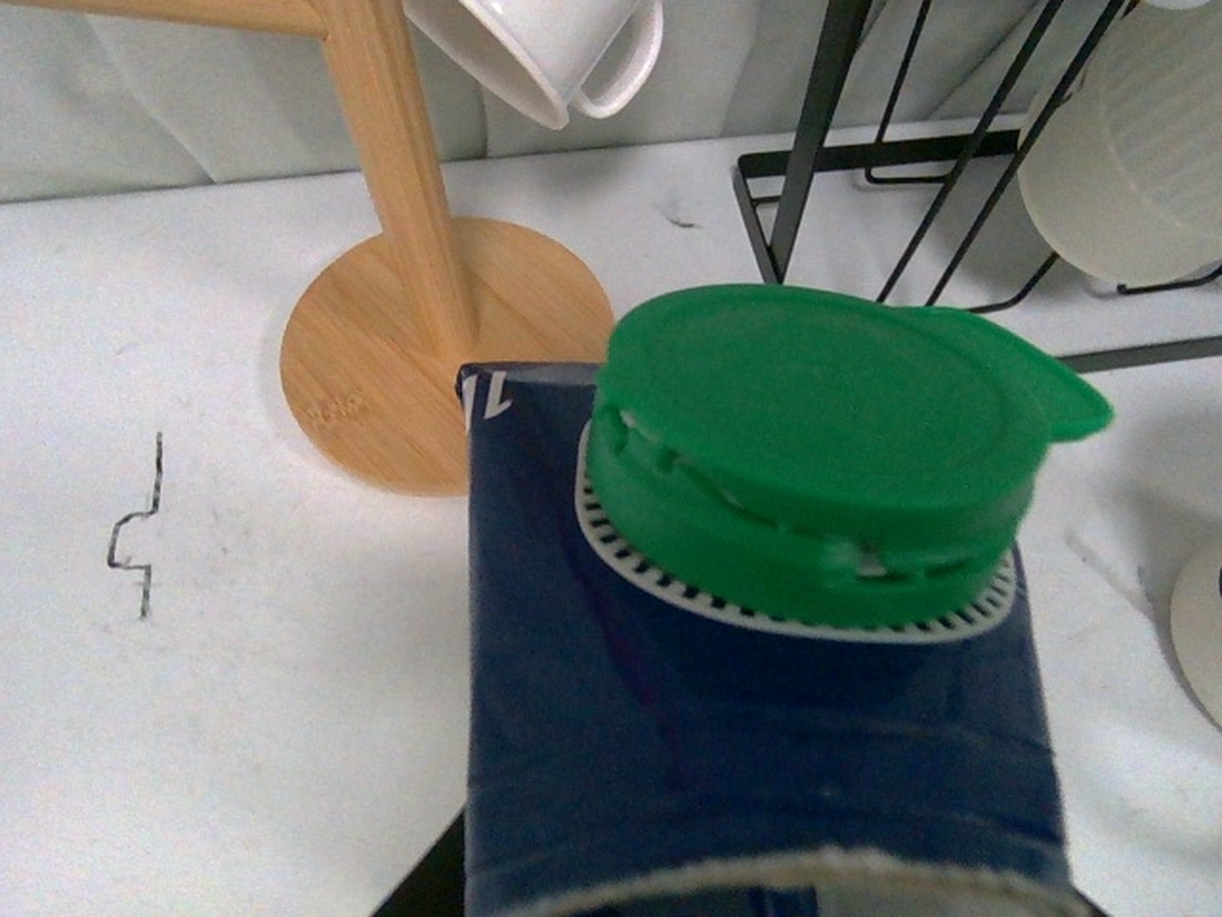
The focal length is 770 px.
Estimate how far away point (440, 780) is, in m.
0.229
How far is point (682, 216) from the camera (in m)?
0.336
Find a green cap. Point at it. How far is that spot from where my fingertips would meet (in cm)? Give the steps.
Where the fingertips would meet: at (677, 630), depth ≈ 10.2 cm
Green cap: at (823, 432), depth ≈ 6.0 cm
Ahead = object depth - fingertip depth = 6.0 - 10.2 = -4.2 cm
Right of the fingertips ≈ 0.8 cm
Down from the fingertips ≈ -2.4 cm
Distance = √(ahead² + right² + down²) = √((-4.2)² + 0.8² + (-2.4)²) = 4.9 cm
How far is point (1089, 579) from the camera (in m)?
0.262
